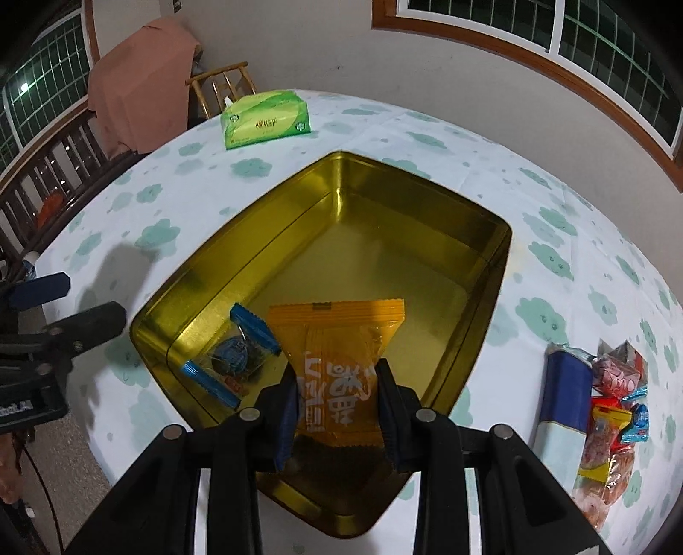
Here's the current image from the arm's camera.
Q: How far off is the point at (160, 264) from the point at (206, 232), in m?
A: 0.058 m.
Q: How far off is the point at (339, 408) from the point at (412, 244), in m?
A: 0.167 m.
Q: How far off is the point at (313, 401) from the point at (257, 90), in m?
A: 1.893 m.
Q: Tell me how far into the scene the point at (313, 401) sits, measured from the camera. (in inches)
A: 3.9 in.
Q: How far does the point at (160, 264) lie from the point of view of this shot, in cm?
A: 21.8 cm.
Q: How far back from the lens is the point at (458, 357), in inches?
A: 6.3 in.
